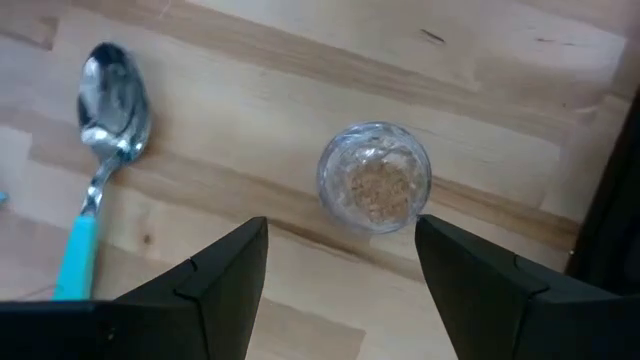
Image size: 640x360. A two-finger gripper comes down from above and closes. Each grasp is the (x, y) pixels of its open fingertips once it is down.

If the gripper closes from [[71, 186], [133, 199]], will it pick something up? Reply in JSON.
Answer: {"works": true}

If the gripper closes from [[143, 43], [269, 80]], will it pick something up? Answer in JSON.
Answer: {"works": false, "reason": "finger_hits_object"}

